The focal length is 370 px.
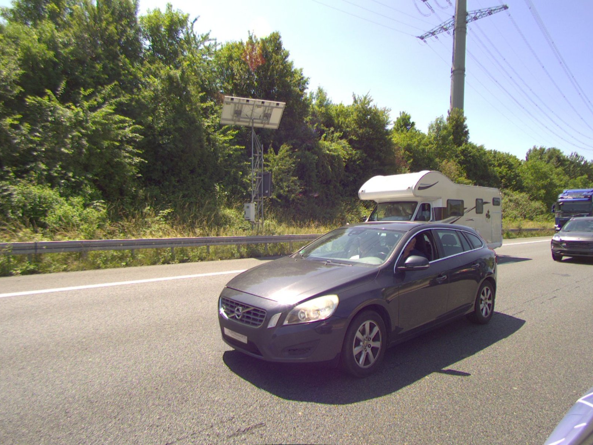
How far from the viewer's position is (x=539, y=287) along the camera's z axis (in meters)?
8.08

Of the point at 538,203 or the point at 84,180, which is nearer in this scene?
the point at 84,180

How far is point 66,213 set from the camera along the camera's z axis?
11.9 m

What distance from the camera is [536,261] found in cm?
1323

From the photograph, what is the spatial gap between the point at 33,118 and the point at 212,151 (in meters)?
8.26

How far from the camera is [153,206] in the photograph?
16.4m

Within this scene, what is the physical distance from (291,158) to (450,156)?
3029 centimetres

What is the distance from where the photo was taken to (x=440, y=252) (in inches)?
186

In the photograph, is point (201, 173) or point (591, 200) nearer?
point (201, 173)

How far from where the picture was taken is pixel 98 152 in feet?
48.3

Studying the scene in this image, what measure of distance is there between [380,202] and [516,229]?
26196 mm

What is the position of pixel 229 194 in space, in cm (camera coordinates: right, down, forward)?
(-355, -143, 1940)

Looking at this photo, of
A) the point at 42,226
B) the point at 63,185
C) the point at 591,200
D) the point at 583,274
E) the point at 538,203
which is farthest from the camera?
the point at 538,203

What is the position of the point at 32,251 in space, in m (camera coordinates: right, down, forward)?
(-7.17, 0.77, 9.95)

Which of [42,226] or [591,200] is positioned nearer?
[42,226]

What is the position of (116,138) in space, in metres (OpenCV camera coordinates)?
(-7.96, -3.59, 16.21)

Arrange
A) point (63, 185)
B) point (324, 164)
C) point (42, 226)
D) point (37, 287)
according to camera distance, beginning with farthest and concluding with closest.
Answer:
1. point (324, 164)
2. point (63, 185)
3. point (42, 226)
4. point (37, 287)

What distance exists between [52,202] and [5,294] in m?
6.55

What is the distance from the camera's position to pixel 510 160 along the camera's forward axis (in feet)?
183

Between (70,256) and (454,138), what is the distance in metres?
51.4

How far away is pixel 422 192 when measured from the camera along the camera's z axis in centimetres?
1166

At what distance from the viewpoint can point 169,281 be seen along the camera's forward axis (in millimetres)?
8364

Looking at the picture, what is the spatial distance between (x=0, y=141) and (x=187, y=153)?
7700mm
